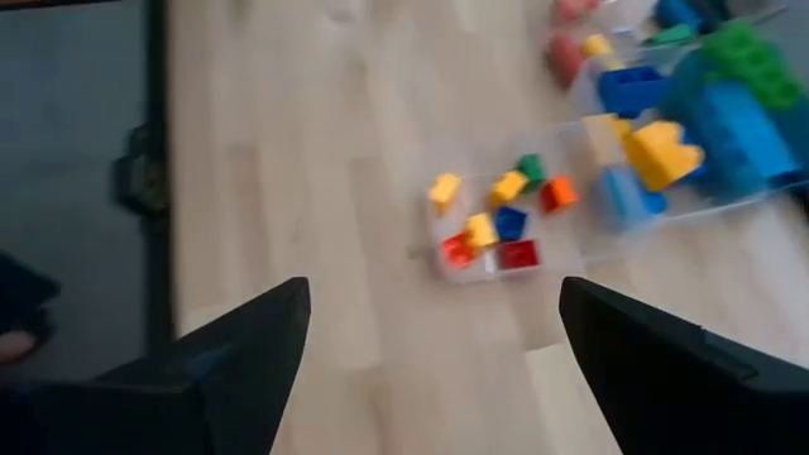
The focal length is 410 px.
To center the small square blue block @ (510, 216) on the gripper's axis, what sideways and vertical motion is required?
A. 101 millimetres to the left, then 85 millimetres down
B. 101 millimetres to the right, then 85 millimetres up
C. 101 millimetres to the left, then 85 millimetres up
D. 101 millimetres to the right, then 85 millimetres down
D.

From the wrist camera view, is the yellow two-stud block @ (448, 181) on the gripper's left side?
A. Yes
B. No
B.

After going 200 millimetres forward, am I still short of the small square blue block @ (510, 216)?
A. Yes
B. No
A.

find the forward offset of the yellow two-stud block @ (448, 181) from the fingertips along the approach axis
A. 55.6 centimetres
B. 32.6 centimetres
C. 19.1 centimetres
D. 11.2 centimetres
B.

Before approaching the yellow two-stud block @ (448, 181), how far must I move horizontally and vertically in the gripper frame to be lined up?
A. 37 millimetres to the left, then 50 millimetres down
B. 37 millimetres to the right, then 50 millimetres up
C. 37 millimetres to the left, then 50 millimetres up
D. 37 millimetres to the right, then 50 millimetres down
D.

